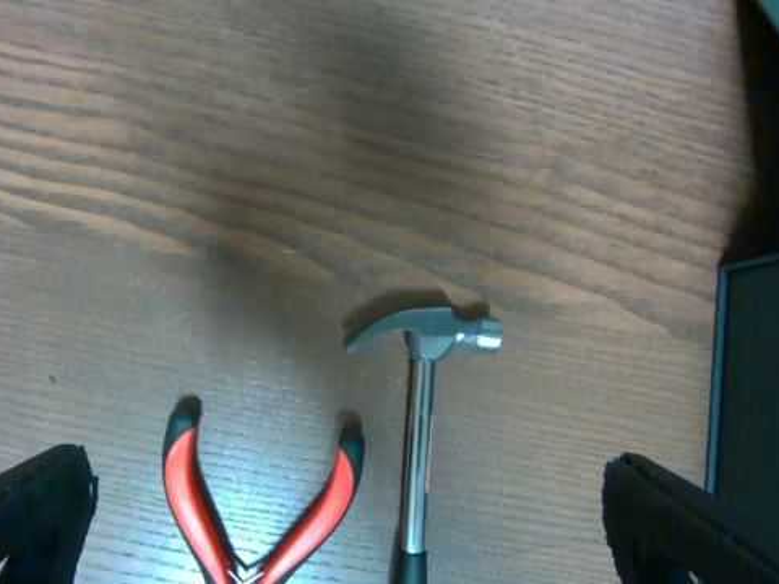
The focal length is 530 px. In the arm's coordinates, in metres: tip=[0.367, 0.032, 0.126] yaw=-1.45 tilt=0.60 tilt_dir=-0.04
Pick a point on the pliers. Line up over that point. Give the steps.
Pliers: pixel (197, 519)
Going straight down, the gripper lands at: (314, 412)
Offset right in the image ≈ -0.046 m
Offset up in the image ≈ -0.042 m
Image right, in the arm's axes = (cos(yaw), sin(yaw)) = (cos(-1.45), sin(-1.45)) = (0.121, -0.993)
Image up, in the arm's axes = (-sin(yaw), cos(yaw)) = (0.993, 0.121)
Move = offset right × image right + offset up × image up = -0.046 × (0.121, -0.993) + (-0.042) × (0.993, 0.121) = (-0.047, 0.041) m
New position = tip + move = (0.367, 0.032) + (-0.047, 0.041) = (0.320, 0.073) m
Length of the move = √((-0.047)² + 0.041²) = 0.062 m
Lined up before the move (within 0.02 m)? 0.062 ≥ 0.02, so no
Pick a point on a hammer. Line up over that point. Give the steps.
Hammer: pixel (432, 325)
Going straight down, the gripper lands at: (314, 412)
Offset right in the image ≈ 0.050 m
Offset up in the image ≈ 0.037 m
Image right, in the arm's axes = (cos(yaw), sin(yaw)) = (cos(-1.45), sin(-1.45)) = (0.121, -0.993)
Image up, in the arm's axes = (-sin(yaw), cos(yaw)) = (0.993, 0.121)
Move = offset right × image right + offset up × image up = 0.050 × (0.121, -0.993) + 0.037 × (0.993, 0.121) = (0.043, -0.045) m
New position = tip + move = (0.367, 0.032) + (0.043, -0.045) = (0.410, -0.013) m
Length of the move = √(0.043² + (-0.045)²) = 0.062 m
Lined up before the move (within 0.02 m)? 0.062 ≥ 0.02, so no
